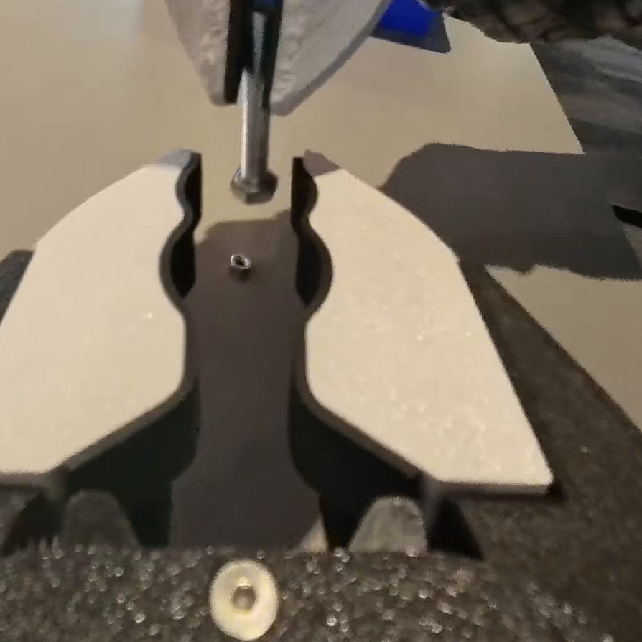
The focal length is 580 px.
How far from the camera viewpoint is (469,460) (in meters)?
0.072

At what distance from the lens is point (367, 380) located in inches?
3.09

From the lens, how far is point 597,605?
6.4cm

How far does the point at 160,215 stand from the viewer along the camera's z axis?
9.8cm

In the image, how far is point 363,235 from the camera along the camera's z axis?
101mm

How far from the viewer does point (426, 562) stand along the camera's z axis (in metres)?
0.060

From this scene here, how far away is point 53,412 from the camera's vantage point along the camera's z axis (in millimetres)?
69
